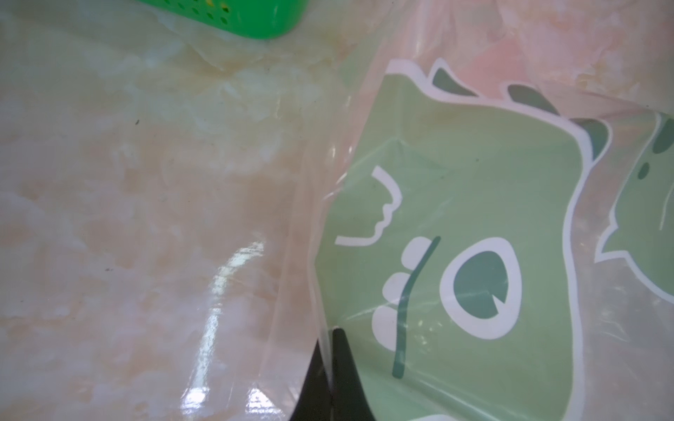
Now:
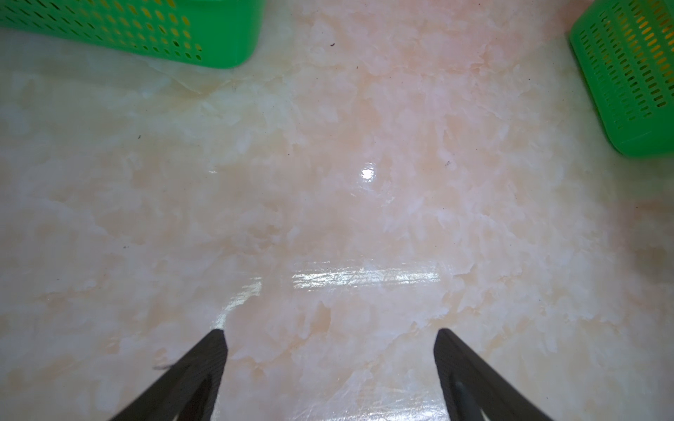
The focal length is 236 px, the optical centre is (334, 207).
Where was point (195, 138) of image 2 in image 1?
[210, 132]
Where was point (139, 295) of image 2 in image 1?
[121, 333]
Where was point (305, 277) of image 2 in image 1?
hidden
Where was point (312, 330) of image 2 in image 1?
hidden
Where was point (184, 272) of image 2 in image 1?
[179, 310]
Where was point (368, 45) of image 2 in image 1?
[450, 29]
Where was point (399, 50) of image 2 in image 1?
[489, 42]
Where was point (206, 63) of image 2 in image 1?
[233, 29]
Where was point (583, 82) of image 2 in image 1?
out of view
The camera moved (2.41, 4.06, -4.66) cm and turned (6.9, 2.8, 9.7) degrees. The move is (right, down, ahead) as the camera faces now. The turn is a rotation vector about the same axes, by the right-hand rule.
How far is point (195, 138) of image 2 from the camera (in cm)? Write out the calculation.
Same point in image 1: (210, 132)
Lens distortion: small
Corrected for the turn = (210, 132) rotated by (-6.9, -2.8, -9.7) degrees = (190, 183)
Shift in y = 183 - 138 = 45 px
Pixels from centre = 183 - 207 = -24 px
Depth = (focal length × move down - pixels from centre × move ahead) / shift = (236 × 4.06 - (-24) × (-4.66)) / 45 = (958.16 - 111.84) / 45 = 846.32 / 45 = 18.8 cm
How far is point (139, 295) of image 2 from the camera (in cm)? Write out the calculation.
Same point in image 1: (121, 333)
Lens distortion: small, but non-square pixels can throw off triangulation
Estimated depth ≈ 15.6 cm
